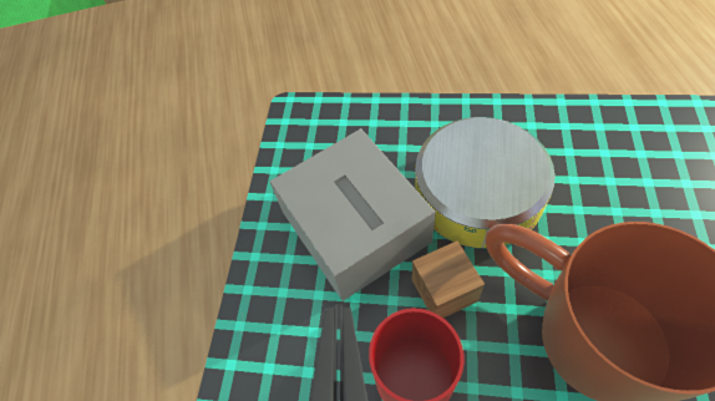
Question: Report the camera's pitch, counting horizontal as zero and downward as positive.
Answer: About 59°.

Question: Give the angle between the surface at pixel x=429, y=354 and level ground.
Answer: About 0°.

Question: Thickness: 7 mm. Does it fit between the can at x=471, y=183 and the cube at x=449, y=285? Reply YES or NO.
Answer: YES.

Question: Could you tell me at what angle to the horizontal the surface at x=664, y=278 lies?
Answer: About 85°.

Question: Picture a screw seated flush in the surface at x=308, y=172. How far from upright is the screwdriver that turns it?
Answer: About 0°.

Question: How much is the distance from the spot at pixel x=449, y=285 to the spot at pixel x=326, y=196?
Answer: About 89 mm.

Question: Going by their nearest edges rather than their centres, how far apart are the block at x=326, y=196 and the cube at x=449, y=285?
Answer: About 13 mm.

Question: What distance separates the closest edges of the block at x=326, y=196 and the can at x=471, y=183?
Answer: About 5 mm.

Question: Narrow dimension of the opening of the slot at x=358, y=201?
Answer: About 9 mm.

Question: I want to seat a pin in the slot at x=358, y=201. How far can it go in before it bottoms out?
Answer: About 3 mm.

